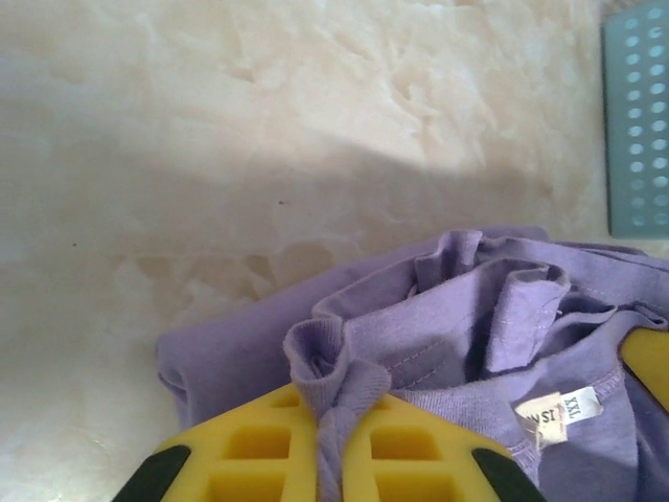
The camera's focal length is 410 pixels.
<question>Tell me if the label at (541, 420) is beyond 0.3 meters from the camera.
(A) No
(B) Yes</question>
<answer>(A)</answer>
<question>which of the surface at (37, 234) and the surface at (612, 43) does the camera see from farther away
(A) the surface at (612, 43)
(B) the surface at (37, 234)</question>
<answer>(A)</answer>
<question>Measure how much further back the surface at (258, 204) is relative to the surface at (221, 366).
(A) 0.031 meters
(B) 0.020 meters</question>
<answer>(A)</answer>
